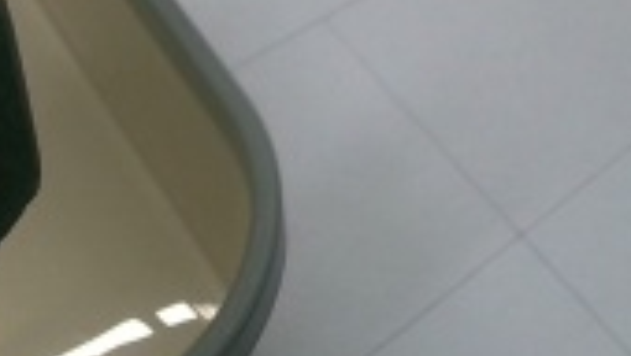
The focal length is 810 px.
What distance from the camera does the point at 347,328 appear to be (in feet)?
0.70

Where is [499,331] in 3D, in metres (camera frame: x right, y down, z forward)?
(0.048, 0.040, 0.212)

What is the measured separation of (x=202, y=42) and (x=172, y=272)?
0.09 meters

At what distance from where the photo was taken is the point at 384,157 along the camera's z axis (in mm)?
234

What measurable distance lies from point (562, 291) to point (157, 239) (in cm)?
10.9

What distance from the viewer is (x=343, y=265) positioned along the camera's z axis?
21.9cm

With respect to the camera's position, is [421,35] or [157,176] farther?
[421,35]

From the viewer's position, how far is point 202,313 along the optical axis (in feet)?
0.69

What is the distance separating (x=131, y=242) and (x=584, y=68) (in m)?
0.15

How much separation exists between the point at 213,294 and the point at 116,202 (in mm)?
38

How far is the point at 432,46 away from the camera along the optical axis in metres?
0.25

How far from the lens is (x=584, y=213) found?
0.747 ft

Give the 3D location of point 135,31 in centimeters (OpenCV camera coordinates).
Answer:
(-3.6, -3.0, 16.4)

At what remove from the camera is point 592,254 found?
0.22 meters

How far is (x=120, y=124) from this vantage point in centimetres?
23.2

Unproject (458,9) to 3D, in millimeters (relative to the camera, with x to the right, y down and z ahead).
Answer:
(47, -56, 259)

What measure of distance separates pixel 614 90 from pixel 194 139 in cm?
14.5

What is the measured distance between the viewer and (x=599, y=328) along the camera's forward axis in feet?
0.70

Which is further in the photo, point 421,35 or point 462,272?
point 421,35

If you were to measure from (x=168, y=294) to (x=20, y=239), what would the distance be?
0.140 ft
